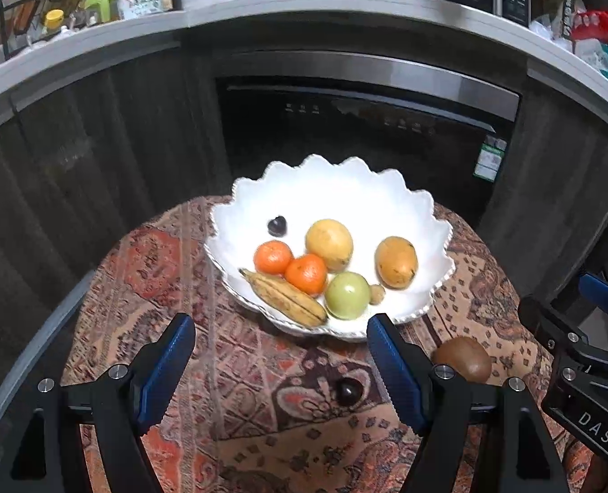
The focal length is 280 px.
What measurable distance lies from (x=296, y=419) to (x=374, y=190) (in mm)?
314

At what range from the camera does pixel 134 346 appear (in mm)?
256

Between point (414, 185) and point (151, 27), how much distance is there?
1.920ft

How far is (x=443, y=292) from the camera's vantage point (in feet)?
1.034

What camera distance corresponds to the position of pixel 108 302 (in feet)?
0.971

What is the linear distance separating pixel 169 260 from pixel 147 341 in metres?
0.127

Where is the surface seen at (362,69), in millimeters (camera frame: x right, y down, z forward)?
(105, -298, 392)

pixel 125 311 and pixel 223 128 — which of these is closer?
pixel 125 311

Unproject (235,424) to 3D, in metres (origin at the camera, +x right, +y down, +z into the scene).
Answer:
(-0.059, 0.164, 0.210)

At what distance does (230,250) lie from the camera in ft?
1.016

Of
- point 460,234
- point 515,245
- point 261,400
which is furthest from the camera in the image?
point 515,245

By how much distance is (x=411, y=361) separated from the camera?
0.082 metres

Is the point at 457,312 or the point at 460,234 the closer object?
the point at 457,312

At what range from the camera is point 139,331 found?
0.271m

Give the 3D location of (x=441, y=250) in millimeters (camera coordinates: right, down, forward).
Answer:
(159, 5, 290)

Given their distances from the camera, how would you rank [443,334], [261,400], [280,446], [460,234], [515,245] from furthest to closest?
[515,245], [460,234], [443,334], [261,400], [280,446]

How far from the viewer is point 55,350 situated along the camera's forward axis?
321 mm

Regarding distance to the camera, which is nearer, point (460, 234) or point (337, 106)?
point (460, 234)

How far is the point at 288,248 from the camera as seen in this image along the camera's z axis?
31.9cm

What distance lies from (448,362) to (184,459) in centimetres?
25.8

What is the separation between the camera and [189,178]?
0.598 metres

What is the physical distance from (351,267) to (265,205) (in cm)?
14.5

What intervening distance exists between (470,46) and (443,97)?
108 millimetres
